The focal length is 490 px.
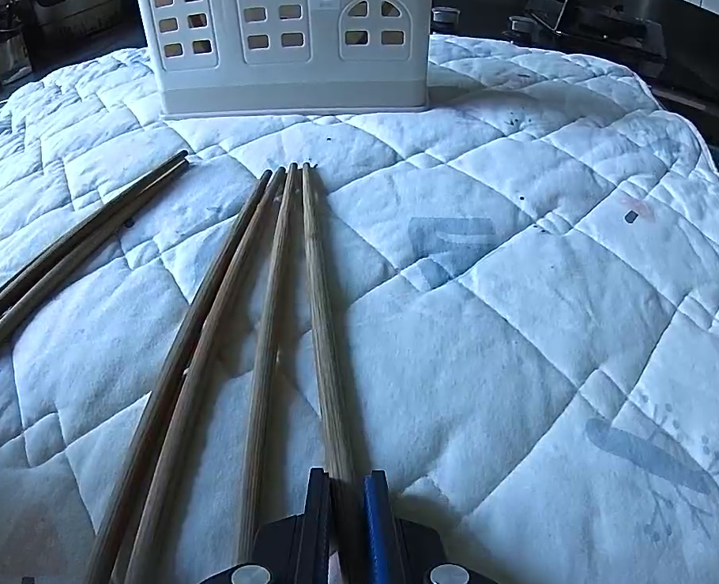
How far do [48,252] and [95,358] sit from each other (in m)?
0.077

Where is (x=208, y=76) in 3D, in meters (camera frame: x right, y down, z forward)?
(-0.100, -0.150, 0.298)

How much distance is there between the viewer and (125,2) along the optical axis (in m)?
0.870

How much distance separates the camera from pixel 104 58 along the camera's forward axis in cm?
51.5

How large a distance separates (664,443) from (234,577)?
0.448 ft

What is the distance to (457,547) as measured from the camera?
112 millimetres

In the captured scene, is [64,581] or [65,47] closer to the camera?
[64,581]

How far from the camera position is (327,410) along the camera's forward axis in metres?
0.140

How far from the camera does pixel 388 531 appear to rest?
0.285ft

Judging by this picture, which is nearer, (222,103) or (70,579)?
(70,579)

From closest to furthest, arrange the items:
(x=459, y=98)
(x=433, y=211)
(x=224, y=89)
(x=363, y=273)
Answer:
(x=363, y=273)
(x=433, y=211)
(x=224, y=89)
(x=459, y=98)

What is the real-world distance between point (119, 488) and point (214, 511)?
2.9 cm

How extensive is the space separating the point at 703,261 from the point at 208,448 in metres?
0.238

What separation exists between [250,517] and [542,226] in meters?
0.176

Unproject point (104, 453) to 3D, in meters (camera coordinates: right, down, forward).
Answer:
(-0.079, 0.048, 0.130)

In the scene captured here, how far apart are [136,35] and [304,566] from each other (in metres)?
0.915

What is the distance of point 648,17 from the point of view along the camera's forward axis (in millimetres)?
803

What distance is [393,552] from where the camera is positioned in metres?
0.080

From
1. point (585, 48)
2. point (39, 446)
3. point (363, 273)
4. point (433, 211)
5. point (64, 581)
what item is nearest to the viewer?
point (64, 581)

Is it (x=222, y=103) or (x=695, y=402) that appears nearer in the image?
(x=695, y=402)

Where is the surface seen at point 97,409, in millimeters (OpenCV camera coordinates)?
(-87, 37, 142)

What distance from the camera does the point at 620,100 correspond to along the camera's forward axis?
0.364 m

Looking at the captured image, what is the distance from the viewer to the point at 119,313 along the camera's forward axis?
174 millimetres
